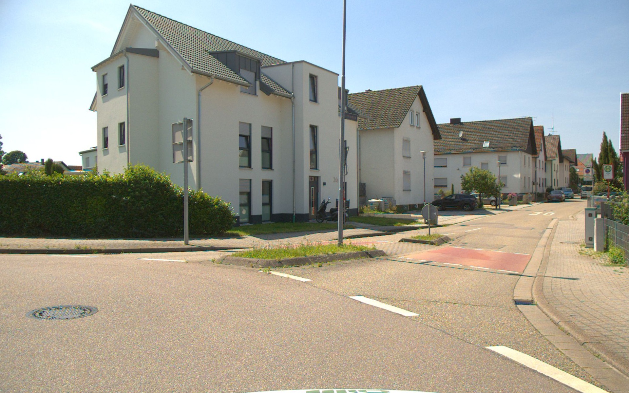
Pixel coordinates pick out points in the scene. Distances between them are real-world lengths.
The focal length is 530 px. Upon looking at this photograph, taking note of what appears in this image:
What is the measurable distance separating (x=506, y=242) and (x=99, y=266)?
48.5ft

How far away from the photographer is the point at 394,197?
44558 millimetres

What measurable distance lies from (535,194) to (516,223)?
50.7 m

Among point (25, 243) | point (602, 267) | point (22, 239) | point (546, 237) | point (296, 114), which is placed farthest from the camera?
point (296, 114)

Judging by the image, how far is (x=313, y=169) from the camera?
99.3ft

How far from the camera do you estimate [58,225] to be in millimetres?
18683

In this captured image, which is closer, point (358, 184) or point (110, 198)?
point (110, 198)

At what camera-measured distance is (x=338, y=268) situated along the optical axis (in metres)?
11.4

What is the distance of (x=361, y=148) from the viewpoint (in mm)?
46145

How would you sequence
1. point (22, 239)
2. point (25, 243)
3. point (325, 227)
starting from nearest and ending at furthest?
point (25, 243) → point (22, 239) → point (325, 227)

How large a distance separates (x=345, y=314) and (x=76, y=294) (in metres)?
3.92

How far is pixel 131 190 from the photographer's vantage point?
18.9m

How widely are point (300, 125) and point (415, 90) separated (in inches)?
855

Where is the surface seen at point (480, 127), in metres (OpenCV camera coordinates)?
(23.54, -9.13, 77.37)

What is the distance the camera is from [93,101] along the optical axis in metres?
33.1

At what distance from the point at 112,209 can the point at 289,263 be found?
32.6ft

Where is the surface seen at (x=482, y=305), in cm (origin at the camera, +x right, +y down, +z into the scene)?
(242, 160, 788)

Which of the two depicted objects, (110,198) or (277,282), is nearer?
(277,282)

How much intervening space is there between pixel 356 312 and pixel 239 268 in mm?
4581

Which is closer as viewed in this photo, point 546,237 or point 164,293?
point 164,293

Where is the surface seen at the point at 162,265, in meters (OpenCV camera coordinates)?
(-3.40, 1.47, 11.41)

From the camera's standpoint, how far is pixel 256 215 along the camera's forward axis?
2812cm

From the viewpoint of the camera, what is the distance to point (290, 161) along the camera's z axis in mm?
29908
